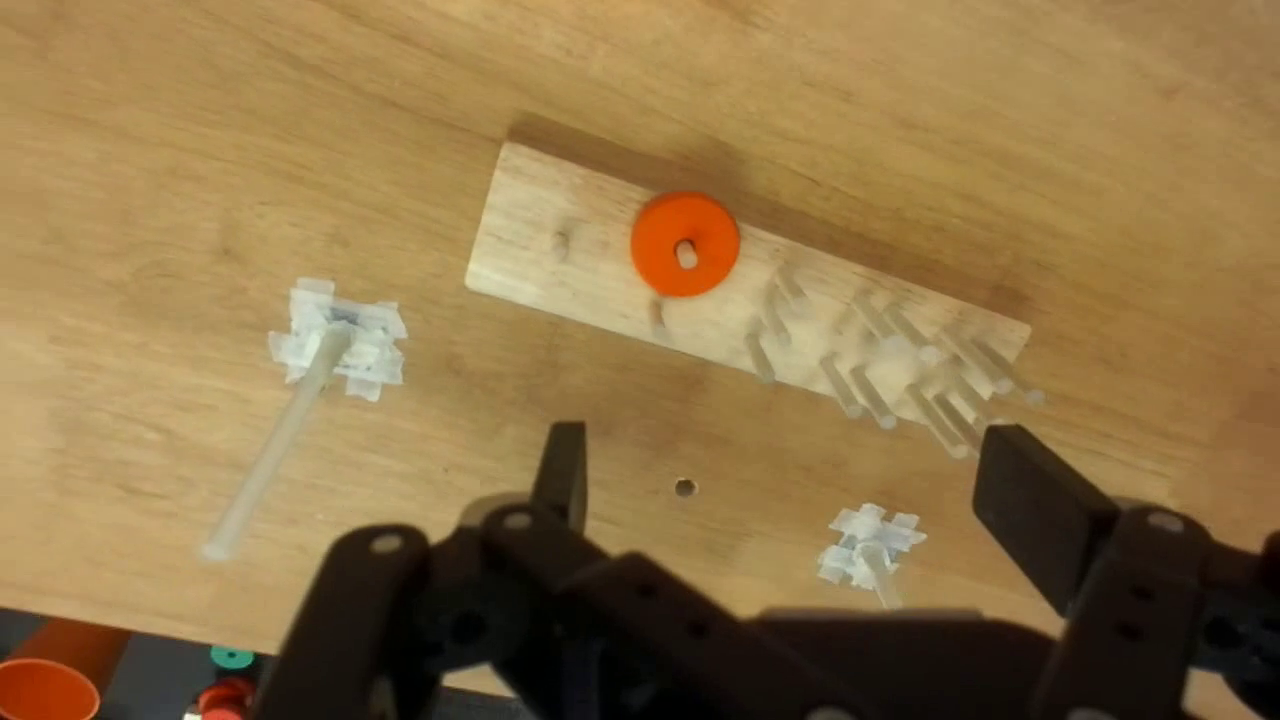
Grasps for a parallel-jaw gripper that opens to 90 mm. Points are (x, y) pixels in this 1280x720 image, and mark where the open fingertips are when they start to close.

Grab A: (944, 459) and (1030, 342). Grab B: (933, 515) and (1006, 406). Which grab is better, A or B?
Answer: A

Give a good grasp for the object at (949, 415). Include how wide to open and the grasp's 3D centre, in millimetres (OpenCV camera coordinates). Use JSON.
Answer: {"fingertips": [[910, 473], [1001, 302]], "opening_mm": 85, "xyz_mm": [131, 12, 309]}

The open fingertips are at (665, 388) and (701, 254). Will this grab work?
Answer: No

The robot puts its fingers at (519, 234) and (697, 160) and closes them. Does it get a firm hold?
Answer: No

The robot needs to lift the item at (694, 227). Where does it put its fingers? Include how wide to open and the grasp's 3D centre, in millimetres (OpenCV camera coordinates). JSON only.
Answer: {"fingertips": [[603, 263], [752, 194]], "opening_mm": 58, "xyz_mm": [12, -48, 261]}

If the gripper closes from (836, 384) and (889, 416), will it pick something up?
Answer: No

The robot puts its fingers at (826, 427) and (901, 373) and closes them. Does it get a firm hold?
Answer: Yes

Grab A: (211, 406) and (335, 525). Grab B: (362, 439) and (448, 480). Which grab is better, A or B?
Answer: A

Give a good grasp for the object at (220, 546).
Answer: [[222, 438], [317, 478]]

